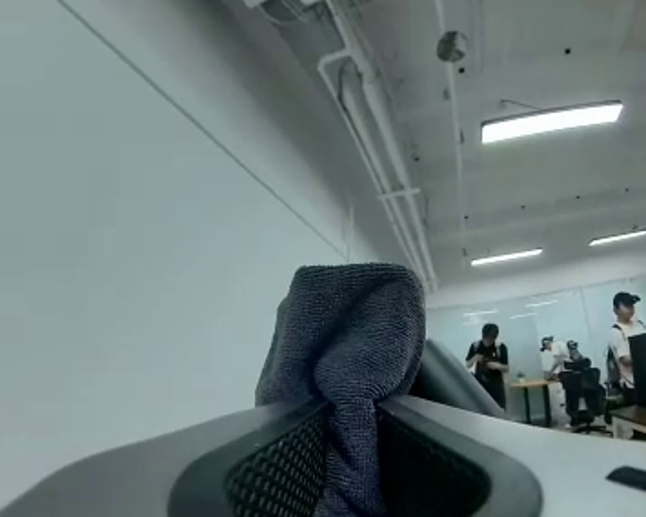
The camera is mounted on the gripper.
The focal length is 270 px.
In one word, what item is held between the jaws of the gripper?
Cloth
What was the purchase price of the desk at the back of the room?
The photo cannot show this.
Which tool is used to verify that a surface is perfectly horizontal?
A spirit level
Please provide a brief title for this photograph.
Gripper Holding Dark Fabric Indoors
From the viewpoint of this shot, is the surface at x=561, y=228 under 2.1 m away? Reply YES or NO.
NO
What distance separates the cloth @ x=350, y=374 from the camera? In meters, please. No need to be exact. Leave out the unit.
0.1
